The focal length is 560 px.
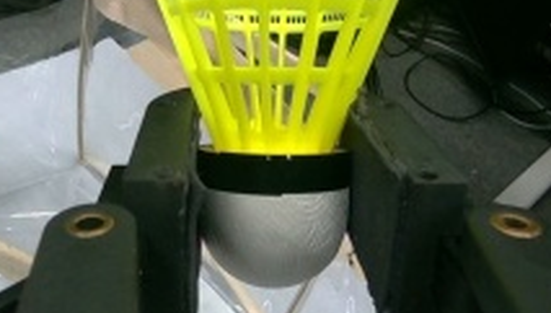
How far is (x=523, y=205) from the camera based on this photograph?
1.392 metres

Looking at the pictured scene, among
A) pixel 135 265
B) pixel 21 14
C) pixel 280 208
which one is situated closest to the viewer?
pixel 135 265

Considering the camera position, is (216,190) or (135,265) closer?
(135,265)

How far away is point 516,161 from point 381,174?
61.29 inches

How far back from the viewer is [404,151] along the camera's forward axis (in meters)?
0.084

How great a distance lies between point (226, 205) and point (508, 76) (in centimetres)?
172.1

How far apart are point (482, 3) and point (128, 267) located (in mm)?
1750

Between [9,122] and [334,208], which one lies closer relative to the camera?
[334,208]

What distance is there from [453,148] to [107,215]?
1508 mm

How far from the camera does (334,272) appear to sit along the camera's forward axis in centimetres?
41.2

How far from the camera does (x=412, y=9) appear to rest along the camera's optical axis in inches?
73.55

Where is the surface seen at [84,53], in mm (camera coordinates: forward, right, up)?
(347, -123, 66)

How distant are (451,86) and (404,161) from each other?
1686 mm

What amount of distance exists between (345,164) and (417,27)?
1871 mm

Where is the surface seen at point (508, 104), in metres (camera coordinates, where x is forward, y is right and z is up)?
(1.662, 0.661, 0.152)

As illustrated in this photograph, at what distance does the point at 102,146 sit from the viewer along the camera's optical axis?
43.0 cm

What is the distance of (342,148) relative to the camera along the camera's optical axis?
0.321ft

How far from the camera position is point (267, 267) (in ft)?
0.296

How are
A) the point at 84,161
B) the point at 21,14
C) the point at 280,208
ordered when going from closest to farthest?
the point at 280,208 < the point at 21,14 < the point at 84,161

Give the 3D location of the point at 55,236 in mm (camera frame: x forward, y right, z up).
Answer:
(66, -26, -10)

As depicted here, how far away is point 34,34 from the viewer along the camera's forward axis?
0.349m

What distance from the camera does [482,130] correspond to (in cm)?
157.3

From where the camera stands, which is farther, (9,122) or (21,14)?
(9,122)
